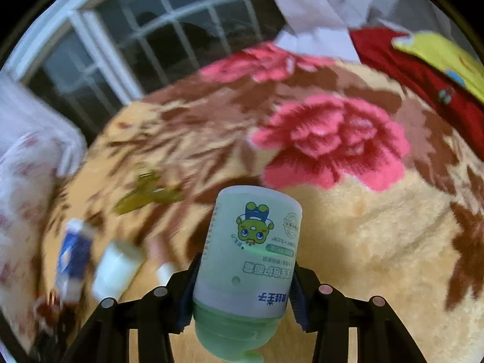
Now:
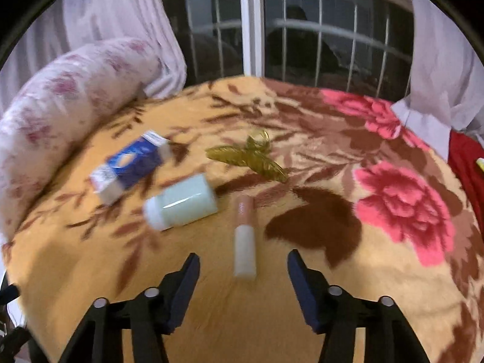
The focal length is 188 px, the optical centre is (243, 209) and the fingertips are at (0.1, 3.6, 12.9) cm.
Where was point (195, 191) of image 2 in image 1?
[113, 260]
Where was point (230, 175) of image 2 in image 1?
[140, 220]
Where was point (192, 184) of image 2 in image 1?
[109, 256]
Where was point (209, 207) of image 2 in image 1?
[133, 265]
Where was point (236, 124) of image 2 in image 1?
[132, 162]
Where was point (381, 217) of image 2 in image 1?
[300, 170]
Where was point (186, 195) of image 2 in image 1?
[111, 267]
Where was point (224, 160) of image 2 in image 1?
[130, 209]
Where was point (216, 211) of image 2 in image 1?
[142, 262]
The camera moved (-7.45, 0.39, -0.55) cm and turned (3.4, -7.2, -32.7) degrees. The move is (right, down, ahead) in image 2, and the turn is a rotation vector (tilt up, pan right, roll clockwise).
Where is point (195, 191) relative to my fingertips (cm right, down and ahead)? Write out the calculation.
Same point in image 1: (113, 260)
Lens distortion: too large to triangulate
Estimated depth ≈ 16.3 cm
Right of the camera = (x - centre x) × depth / focal length = (195 - 243) × 16.3 / 188 = -4.2 cm
Down from the camera = (y - centre y) × depth / focal length = (191 - 209) × 16.3 / 188 = -1.6 cm
From the fingertips = (right, down, depth) - fingertips = (-4.2, -1.6, 16.3) - (0.1, 3.6, 12.9) = (-4.3, -5.2, 3.4) cm
Between the fingers? no
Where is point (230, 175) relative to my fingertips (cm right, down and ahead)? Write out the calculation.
Same point in image 1: (140, 220)
Lens distortion: too large to triangulate
Estimated depth ≈ 22.0 cm
Right of the camera = (x - centre x) × depth / focal length = (230 - 243) × 22.0 / 188 = -1.5 cm
Down from the camera = (y - centre y) × depth / focal length = (175 - 209) × 22.0 / 188 = -4.0 cm
From the fingertips = (right, down, depth) - fingertips = (-1.5, -4.0, 22.0) - (0.1, 3.6, 12.9) = (-1.6, -7.6, 9.1) cm
Between the fingers? no
